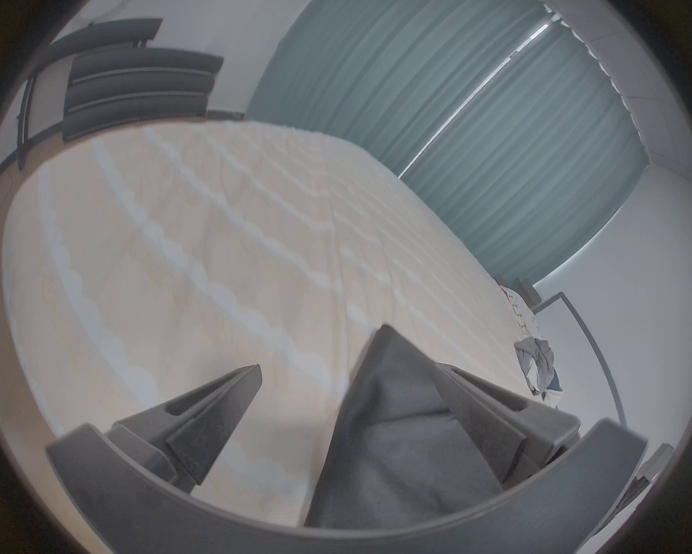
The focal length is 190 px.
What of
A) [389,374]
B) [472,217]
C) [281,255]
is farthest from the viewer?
[472,217]

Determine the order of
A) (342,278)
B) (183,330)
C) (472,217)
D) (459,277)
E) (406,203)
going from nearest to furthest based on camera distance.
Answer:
(183,330), (342,278), (459,277), (406,203), (472,217)

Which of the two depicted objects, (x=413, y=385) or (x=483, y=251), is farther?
(x=483, y=251)

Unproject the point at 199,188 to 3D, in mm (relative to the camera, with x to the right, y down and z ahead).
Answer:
(-148, -90, 149)

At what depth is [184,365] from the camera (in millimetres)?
80

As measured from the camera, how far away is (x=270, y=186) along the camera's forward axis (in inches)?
8.69

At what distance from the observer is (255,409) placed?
89 millimetres

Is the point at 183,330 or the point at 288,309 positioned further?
the point at 288,309

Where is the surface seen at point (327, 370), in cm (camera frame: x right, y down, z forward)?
(-1.3, 7.0, 13.0)

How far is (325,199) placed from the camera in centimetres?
28.7

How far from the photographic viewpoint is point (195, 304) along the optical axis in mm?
102

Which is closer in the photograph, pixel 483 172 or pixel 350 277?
pixel 350 277

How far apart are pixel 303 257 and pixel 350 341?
9.3cm

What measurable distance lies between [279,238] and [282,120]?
6.294 feet

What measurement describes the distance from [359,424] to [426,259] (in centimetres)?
39.0

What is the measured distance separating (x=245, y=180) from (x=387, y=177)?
32.08 inches

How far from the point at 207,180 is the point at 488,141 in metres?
1.731

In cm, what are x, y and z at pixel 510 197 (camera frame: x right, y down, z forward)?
(133.8, -64.1, 112.7)

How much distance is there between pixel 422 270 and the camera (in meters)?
0.365

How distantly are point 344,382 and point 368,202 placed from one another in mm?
382

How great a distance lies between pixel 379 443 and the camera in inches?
3.98

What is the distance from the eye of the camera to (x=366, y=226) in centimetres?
32.2

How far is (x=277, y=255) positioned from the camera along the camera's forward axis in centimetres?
16.7
